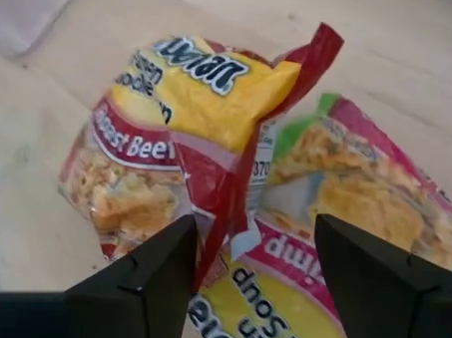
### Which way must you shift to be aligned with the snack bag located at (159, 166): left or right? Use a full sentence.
With respect to the fingers, the snack bag located at (159, 166) is located on the left.

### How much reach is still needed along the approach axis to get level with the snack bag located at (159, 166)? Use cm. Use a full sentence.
In the gripper's forward direction, the gap from the tips to the snack bag located at (159, 166) measures 2 centimetres.

